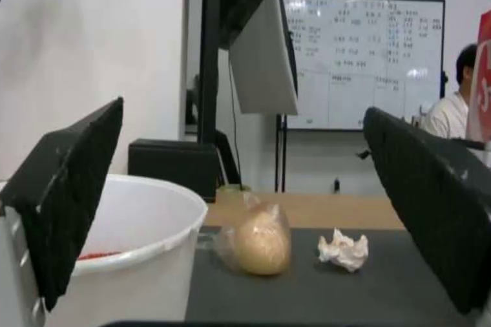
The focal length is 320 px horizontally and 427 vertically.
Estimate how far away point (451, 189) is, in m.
0.087
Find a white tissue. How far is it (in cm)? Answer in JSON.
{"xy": [348, 253], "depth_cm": 42.7}
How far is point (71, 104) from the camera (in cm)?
81.5
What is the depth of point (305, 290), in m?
0.379
